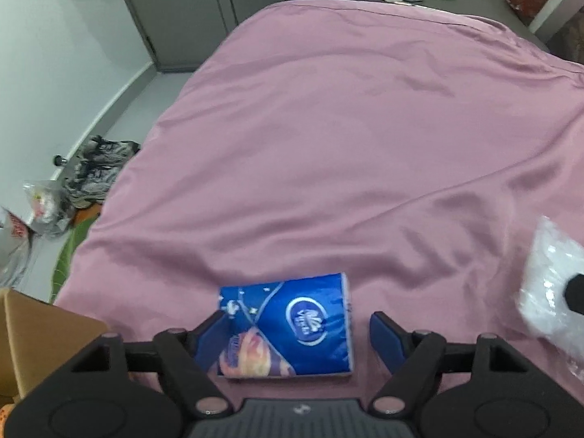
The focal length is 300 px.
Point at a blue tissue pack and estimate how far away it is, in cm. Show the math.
Pixel: (289, 327)
Edges: (281, 281), (286, 377)
Size in pixels = sqrt((286 - 281)**2 + (377 - 281)**2) = 96 px
Actual size ~ 5.0 cm
Depth = focal length * actual size / size in pixels = 300 * 5.0 / 96 = 15.6 cm
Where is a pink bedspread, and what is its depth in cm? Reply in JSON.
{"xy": [395, 147], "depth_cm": 20.5}
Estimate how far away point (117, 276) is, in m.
0.188
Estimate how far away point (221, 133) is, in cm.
23.2
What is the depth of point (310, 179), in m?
0.201
